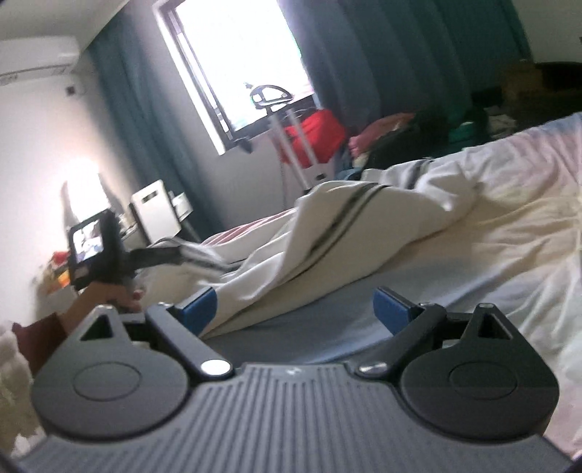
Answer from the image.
The depth at the pale bed at (509, 226) is 0.30 m.
Comparing the spot at (413, 131) and the spot at (135, 212), the more distant object is the spot at (135, 212).
A string stretched from the spot at (413, 131) to the pale bed at (509, 226) would measure 0.86 m.
Measured from the camera, the spot at (346, 84) is 1.39 m away.
Seen from the camera, of the spot at (392, 151) and the spot at (187, 55) the further one is the spot at (187, 55).
Seen from the camera, the spot at (246, 103) lies at a depth of 1.69 m.
The depth at the spot at (282, 98) is 1.23 m.
